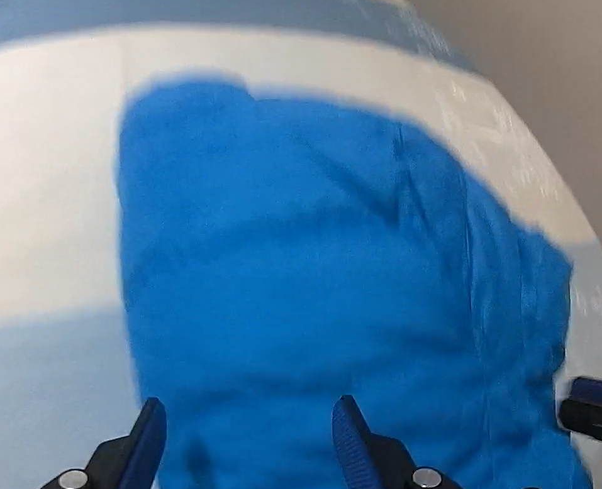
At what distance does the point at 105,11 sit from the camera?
1.226 feet

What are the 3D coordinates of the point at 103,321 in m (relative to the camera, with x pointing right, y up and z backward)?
(-0.118, -0.044, -0.206)

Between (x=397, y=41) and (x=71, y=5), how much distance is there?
0.479 m

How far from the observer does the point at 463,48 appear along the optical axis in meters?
0.664

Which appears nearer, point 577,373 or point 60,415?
point 60,415

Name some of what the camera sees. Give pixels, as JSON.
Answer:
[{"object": "bright blue garment", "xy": [314, 286]}]

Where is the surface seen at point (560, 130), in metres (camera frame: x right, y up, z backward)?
(0.456, 0.215, -0.543)

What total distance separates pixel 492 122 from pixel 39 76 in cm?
58.1

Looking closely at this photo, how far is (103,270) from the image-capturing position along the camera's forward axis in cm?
22.1

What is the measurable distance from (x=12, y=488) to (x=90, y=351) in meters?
0.099

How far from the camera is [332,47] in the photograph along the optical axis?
18.01 inches

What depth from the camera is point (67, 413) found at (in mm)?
172

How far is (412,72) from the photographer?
497mm

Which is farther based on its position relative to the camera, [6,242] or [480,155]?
[480,155]

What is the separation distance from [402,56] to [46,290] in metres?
0.546

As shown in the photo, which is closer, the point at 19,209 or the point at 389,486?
the point at 389,486

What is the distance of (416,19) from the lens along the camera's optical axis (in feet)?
2.190

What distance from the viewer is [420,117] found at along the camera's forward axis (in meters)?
0.432
